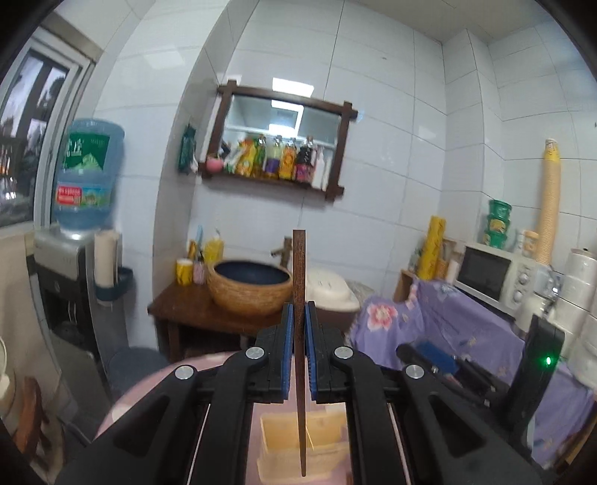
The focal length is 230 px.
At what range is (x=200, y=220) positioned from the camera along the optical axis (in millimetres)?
1136

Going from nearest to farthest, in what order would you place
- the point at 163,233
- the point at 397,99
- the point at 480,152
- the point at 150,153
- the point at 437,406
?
the point at 437,406 → the point at 150,153 → the point at 163,233 → the point at 480,152 → the point at 397,99

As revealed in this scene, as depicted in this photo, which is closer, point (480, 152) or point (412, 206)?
point (480, 152)

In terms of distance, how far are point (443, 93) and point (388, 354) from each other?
1758 millimetres

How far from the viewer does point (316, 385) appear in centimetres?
6.7

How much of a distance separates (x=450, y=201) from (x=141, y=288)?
1707 millimetres

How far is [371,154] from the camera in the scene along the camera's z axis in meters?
1.18

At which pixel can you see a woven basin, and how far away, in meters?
[250,287], 0.798 meters

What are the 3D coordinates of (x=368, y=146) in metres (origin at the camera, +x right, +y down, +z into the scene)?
(0.398, -0.593, 1.172)

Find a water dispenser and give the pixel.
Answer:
(86, 187)

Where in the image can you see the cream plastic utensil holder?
[321, 444]

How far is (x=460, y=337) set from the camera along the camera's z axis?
743 millimetres

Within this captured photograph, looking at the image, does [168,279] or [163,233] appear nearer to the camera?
[163,233]

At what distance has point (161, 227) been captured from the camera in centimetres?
79.7

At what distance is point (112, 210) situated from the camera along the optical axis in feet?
2.26

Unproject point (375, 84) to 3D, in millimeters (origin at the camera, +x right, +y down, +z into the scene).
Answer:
(474, -1028, 1089)

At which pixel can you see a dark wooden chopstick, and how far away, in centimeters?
[299, 284], 11.3 centimeters

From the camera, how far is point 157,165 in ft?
2.27

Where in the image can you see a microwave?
[496, 276]

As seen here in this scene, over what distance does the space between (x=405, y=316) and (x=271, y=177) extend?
888 mm

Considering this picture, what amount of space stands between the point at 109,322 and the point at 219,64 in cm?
132.4

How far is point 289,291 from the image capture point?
0.90m
